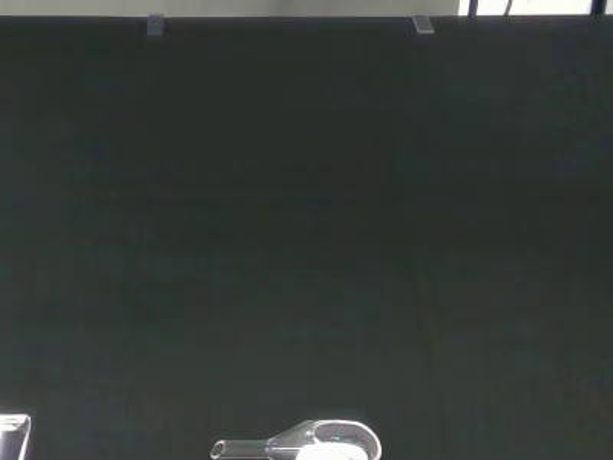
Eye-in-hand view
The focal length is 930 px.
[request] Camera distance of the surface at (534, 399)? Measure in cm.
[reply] 64.9 cm.
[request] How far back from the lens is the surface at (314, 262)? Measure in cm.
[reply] 74.3 cm.
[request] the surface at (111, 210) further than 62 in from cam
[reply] No.
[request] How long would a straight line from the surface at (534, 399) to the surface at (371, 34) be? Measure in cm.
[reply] 51.7 cm.
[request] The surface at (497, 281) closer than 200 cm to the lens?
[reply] Yes.
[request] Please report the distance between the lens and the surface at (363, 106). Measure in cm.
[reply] 92.4 cm.
